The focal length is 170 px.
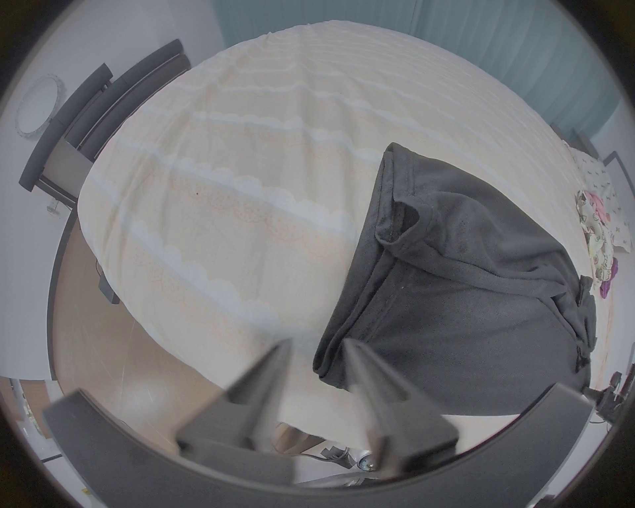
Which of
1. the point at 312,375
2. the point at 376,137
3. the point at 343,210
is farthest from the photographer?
the point at 376,137

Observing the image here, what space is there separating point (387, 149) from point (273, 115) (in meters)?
0.12

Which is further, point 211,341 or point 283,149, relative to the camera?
point 283,149

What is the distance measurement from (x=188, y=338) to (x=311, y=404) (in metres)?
0.10

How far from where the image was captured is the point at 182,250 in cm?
11.6

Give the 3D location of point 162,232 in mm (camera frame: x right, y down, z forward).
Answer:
(-137, -20, 120)

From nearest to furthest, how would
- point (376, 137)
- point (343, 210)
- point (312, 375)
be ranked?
point (312, 375) → point (343, 210) → point (376, 137)

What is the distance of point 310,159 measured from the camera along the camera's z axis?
131mm

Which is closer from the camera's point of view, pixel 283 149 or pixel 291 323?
pixel 291 323

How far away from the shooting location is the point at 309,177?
4.95 inches

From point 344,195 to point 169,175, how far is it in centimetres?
18.0

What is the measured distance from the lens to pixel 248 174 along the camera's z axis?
0.13 m

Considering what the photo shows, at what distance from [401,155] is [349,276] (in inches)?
3.83

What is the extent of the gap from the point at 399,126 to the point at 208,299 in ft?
0.79

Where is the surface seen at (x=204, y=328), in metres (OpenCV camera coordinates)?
(-0.079, 0.052, 0.101)

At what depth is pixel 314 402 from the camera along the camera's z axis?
3.51 inches

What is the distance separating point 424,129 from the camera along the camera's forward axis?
0.482 feet

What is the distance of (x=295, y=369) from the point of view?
0.10m

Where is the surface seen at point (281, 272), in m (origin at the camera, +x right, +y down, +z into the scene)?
(-0.023, 0.012, 0.110)

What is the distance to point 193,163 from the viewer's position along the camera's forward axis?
0.14 m

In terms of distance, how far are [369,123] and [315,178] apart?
9.7 centimetres

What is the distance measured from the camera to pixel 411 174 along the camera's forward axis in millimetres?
85
